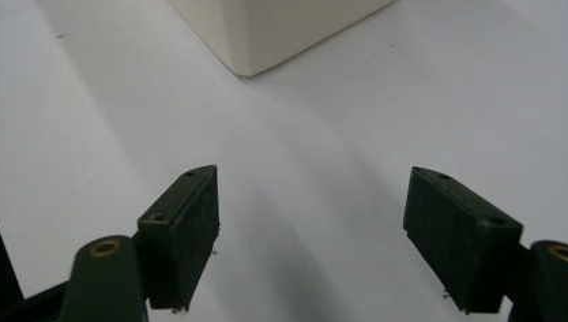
distance between the spot at [459, 163] and the spot at [236, 250] (mm):
141
depth of the spot at [270, 209] (mm):
160
the spot at [459, 163] camera range (mm):
179
